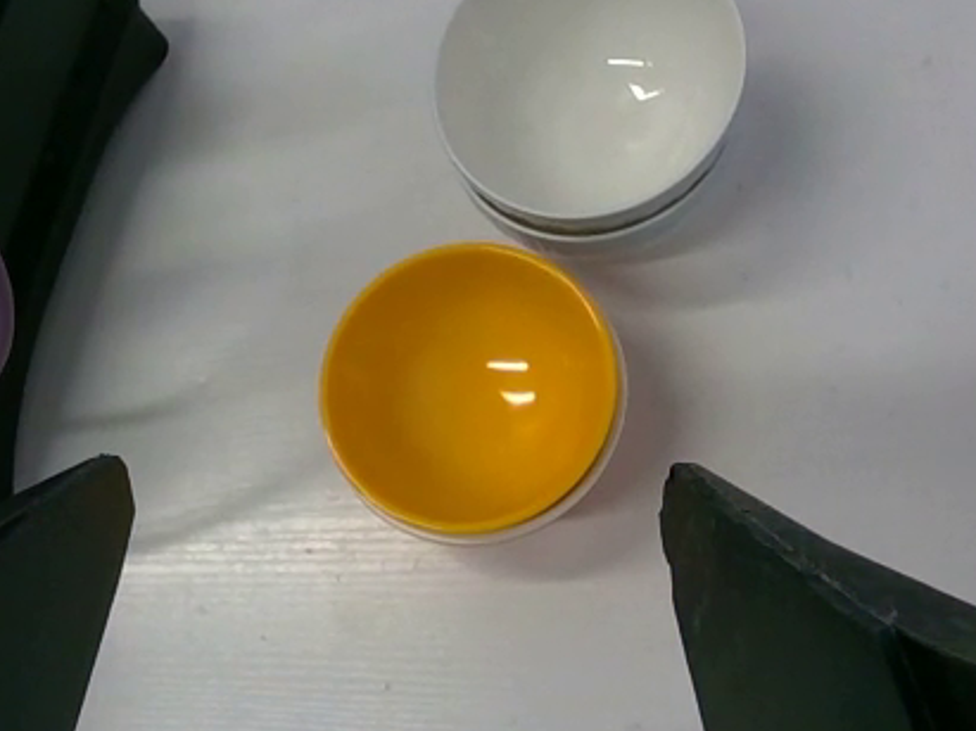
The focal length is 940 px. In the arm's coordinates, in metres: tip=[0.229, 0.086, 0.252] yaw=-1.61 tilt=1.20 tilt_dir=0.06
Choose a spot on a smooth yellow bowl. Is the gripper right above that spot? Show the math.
Smooth yellow bowl: at (469, 383)
Where the gripper would land: (573, 598)
Offset right in the picture ≈ -0.035 m
Offset up in the picture ≈ 0.084 m
Picture right, in the arm's axes = (cos(yaw), sin(yaw)) = (cos(-1.61), sin(-1.61)) = (-0.039, -0.999)
Picture up, in the arm's axes = (-sin(yaw), cos(yaw)) = (0.999, -0.039)
Move = offset right × picture right + offset up × picture up = -0.035 × (-0.039, -0.999) + 0.084 × (0.999, -0.039) = (0.085, 0.032) m
Target = tip + move = (0.229, 0.086) + (0.085, 0.032) = (0.314, 0.118) m
Length of the move = √(0.085² + 0.032²) = 0.091 m
Lined up (within 0.02 m)? 0.091 ≥ 0.02, so no
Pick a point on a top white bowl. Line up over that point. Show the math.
Top white bowl: at (590, 70)
Where the gripper would land: (573, 598)
Offset right in the picture ≈ 0.023 m
Offset up in the picture ≈ 0.197 m
Picture right, in the arm's axes = (cos(yaw), sin(yaw)) = (cos(-1.61), sin(-1.61)) = (-0.039, -0.999)
Picture up, in the arm's axes = (-sin(yaw), cos(yaw)) = (0.999, -0.039)
Move = offset right × picture right + offset up × picture up = 0.023 × (-0.039, -0.999) + 0.197 × (0.999, -0.039) = (0.196, -0.031) m
Target = tip + move = (0.229, 0.086) + (0.196, -0.031) = (0.425, 0.055) m
Length of the move = √(0.196² + (-0.031)²) = 0.198 m
Already lined up (within 0.02 m)? 0.198 ≥ 0.02, so no
